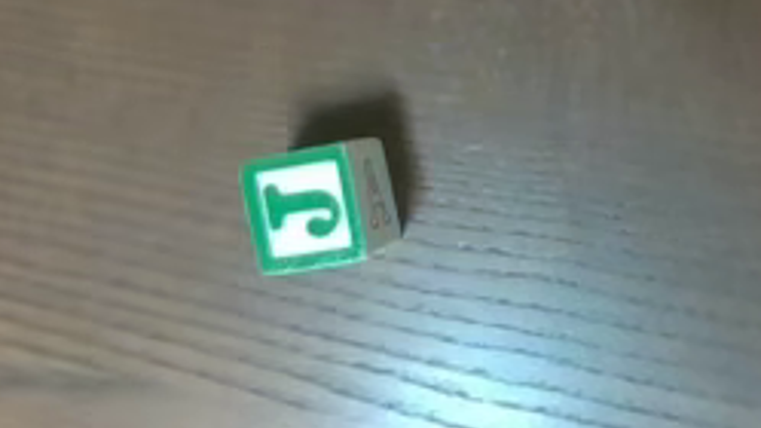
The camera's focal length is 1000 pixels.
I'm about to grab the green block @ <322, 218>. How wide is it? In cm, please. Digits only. 3.8
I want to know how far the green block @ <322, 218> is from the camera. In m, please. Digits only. 0.247
